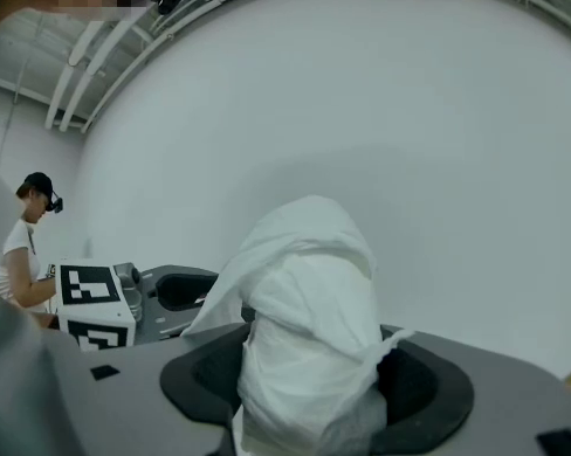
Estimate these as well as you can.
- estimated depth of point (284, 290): 8.8 centimeters
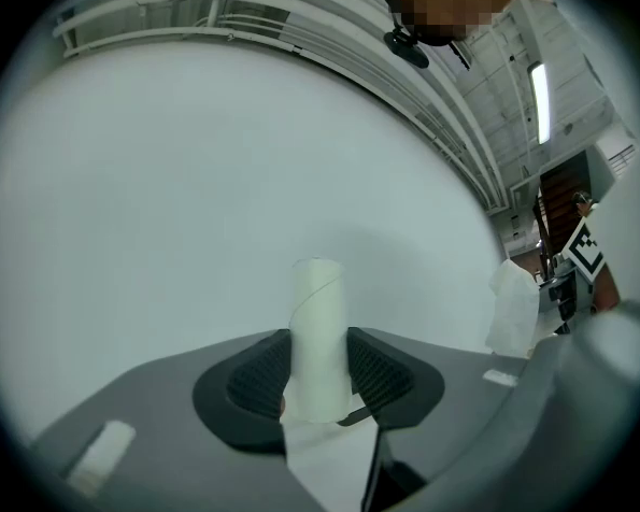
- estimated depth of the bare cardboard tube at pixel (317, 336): 10.2 centimeters
